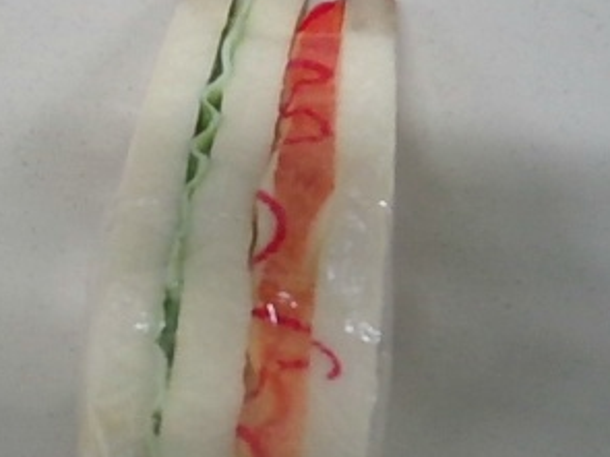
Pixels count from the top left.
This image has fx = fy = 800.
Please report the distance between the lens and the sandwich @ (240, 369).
12.5 cm
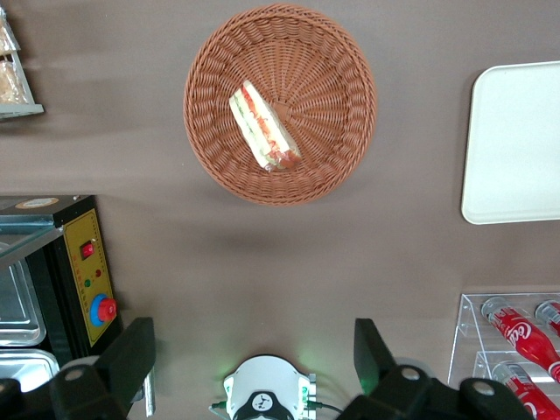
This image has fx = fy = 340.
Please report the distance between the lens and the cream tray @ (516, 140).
56.9 cm
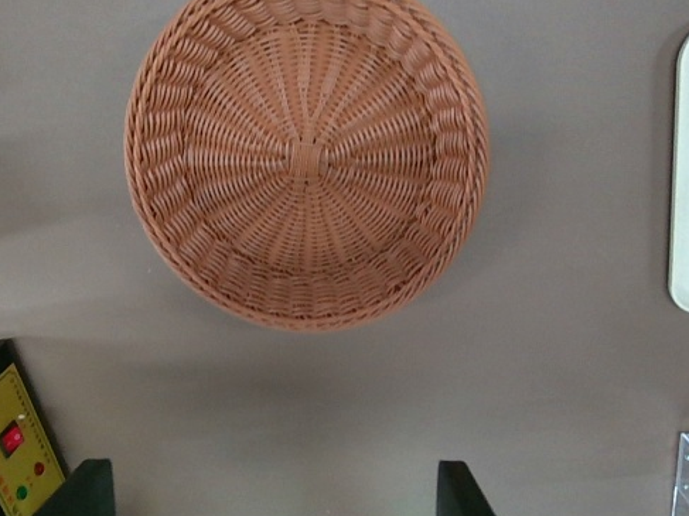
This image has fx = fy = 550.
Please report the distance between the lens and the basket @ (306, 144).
48.0 cm
